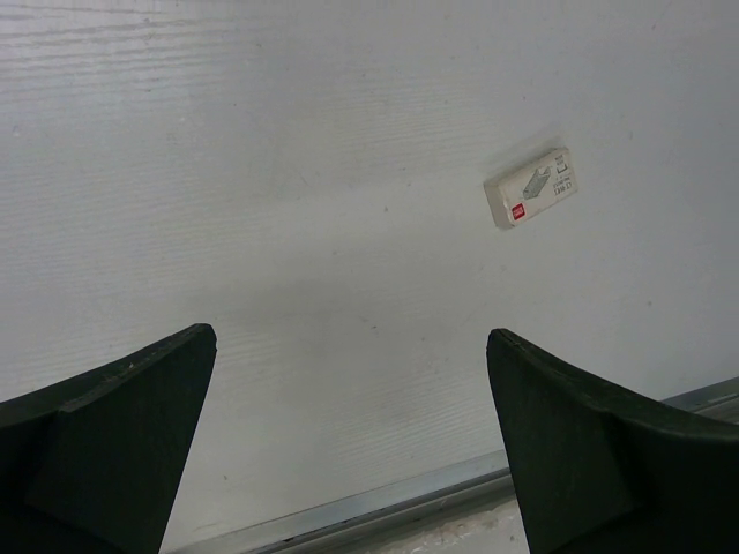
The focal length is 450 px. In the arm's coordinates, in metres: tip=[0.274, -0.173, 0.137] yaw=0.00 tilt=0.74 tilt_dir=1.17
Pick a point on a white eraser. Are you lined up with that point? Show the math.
White eraser: pixel (524, 193)
Going straight down, the gripper lands at: (286, 272)
Error right in the image: about 0.142 m
Error up in the image: about 0.044 m
Image right, in the arm's axes = (cos(yaw), sin(yaw)) = (cos(0.00), sin(0.00)) = (1.000, 0.000)
Image up, in the arm's axes = (-sin(yaw), cos(yaw)) = (0.000, 1.000)
Move = error right * image right + error up * image up = 0.142 * (1.000, 0.000) + 0.044 * (0.000, 1.000) = (0.142, 0.044) m
New position = tip + move = (0.274, -0.173) + (0.142, 0.044) = (0.416, -0.129) m
Length of the move = sqrt(0.142^2 + 0.044^2) = 0.149 m
Lined up (within 0.02 m)? 0.149 >= 0.02, so no
